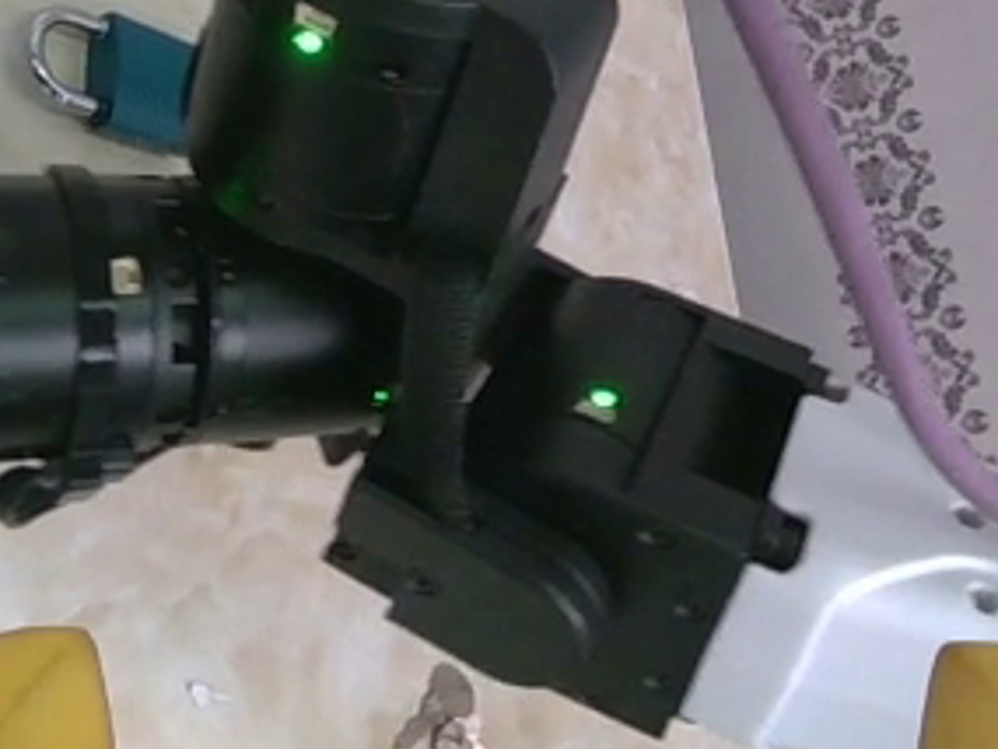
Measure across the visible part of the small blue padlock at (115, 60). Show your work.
Actual span: about 3.7 cm
Endpoints: (93, 131), (130, 18)
Span in pixels = sqrt((130 - 93)^2 + (131 - 18)^2) = 119 px
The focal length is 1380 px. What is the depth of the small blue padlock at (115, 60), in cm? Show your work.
Distance from the camera = focal length * actual span / span in pixels = 1380 * 3.7 / 119 = 42.9 cm
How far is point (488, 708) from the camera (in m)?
0.505
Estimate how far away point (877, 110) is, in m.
0.832
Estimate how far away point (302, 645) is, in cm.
43.4
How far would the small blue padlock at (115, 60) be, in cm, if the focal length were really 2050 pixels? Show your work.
Distance from the camera = focal length * actual span / span in pixels = 2050 * 3.7 / 119 = 63.7 cm
